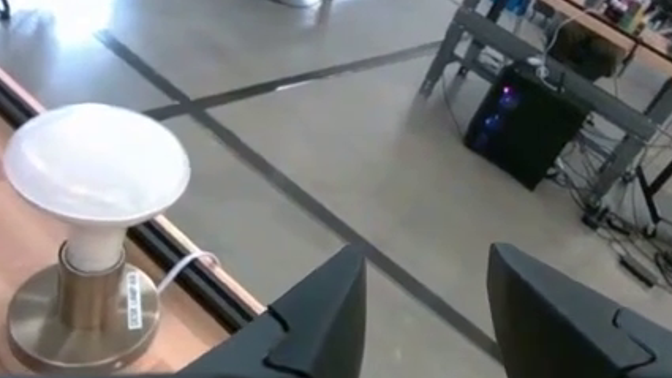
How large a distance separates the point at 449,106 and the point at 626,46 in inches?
40.87

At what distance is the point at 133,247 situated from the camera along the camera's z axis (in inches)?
18.63

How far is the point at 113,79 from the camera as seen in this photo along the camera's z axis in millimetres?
2155

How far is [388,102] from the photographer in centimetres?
280.7

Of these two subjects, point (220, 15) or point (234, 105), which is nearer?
point (234, 105)

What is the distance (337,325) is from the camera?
0.07 metres

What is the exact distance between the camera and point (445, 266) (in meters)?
1.93

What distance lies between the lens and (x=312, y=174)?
210.1 centimetres

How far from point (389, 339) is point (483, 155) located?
140.6 centimetres

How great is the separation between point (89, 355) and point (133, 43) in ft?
7.57

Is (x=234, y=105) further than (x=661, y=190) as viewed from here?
No

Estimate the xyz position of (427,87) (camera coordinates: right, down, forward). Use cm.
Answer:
(54.9, -60.1, 301.1)

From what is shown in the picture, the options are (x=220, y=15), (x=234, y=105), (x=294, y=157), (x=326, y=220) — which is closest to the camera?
(x=326, y=220)

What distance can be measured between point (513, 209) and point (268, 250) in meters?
1.27

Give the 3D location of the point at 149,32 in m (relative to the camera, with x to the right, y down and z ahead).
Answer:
(-0.880, -0.747, 2.538)

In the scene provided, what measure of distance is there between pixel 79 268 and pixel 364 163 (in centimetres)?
196.2

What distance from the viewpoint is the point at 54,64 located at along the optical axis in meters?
2.11

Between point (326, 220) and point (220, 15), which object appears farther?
point (220, 15)

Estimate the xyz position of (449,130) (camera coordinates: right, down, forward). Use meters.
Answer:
(0.635, -0.325, 2.805)

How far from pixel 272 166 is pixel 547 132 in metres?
1.34

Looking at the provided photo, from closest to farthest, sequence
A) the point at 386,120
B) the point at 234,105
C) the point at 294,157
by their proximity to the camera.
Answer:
the point at 294,157 < the point at 234,105 < the point at 386,120

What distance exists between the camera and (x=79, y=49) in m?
2.23

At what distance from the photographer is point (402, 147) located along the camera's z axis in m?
2.49
